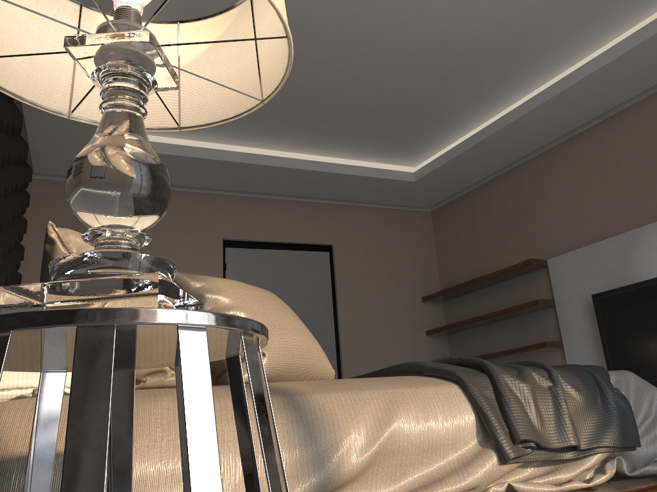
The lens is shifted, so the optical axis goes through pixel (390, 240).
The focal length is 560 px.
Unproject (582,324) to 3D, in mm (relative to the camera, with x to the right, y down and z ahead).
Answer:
(1433, 628, 4207)

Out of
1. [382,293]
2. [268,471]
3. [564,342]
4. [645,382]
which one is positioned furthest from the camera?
[382,293]

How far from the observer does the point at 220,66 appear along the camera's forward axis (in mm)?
1028

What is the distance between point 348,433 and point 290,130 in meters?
3.39

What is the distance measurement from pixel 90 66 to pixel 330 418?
0.86 metres

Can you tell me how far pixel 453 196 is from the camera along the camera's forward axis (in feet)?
18.3

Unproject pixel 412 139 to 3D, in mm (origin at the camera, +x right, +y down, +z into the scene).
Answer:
(185, -838, 4672)

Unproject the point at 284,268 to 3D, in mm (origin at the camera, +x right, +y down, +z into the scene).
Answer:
(-937, 251, 4985)

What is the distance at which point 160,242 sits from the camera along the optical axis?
4.54 metres

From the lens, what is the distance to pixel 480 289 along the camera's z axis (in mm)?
5127

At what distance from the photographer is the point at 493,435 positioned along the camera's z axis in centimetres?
139

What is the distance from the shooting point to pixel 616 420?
5.22ft

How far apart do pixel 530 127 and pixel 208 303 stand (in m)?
3.26

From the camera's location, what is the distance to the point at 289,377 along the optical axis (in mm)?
1696

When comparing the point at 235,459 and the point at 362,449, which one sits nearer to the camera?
the point at 235,459

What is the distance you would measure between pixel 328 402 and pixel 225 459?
10.8 inches

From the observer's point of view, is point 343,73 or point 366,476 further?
point 343,73

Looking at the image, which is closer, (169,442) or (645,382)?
(169,442)

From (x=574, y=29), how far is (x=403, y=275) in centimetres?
274

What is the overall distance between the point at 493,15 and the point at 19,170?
9.99 feet

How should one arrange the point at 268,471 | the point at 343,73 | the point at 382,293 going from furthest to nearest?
1. the point at 382,293
2. the point at 343,73
3. the point at 268,471

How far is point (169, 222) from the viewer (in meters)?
4.62

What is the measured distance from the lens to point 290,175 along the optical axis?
15.4ft
